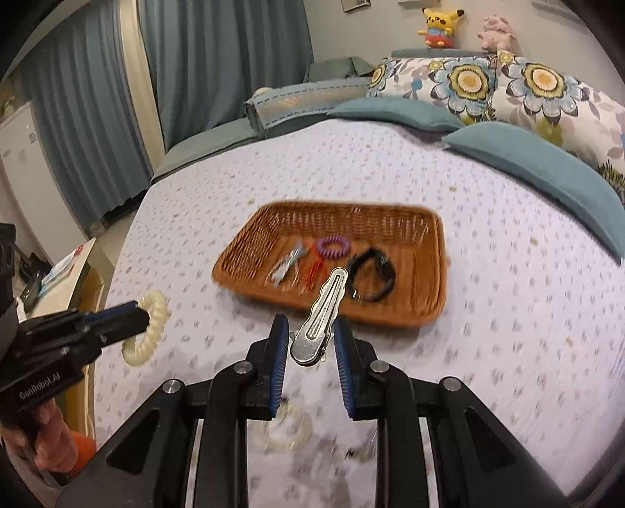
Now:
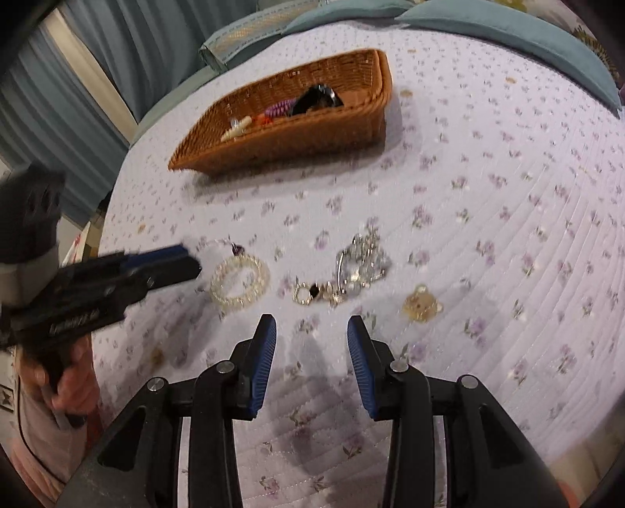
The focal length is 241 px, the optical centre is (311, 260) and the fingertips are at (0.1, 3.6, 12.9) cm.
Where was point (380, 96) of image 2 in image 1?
[437, 305]
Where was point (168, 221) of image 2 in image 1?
[202, 327]
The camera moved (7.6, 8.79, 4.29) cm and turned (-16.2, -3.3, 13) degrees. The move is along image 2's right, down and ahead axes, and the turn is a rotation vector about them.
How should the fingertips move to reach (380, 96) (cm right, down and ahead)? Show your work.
Match in image 1: (437, 305)
Lens distortion: too large to triangulate
Depth ~ 15.3 cm
Right of the camera ~ 5.5 cm
Down from the camera ~ -13.1 cm
Offset = (right, down, depth) - fingertips = (5.5, -13.1, 15.3) - (0.1, 3.6, 12.9) = (5.4, -16.7, 2.4) cm
Between the fingers? no
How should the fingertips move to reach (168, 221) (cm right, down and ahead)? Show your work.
Match in image 1: (202, 327)
Lens distortion: too large to triangulate
Depth ~ 28.4 cm
Right of the camera ~ -19.5 cm
Down from the camera ~ -5.3 cm
Offset = (right, down, depth) - fingertips = (-19.5, -5.3, 28.4) - (0.1, 3.6, 12.9) = (-19.6, -8.9, 15.5) cm
Between the fingers? no
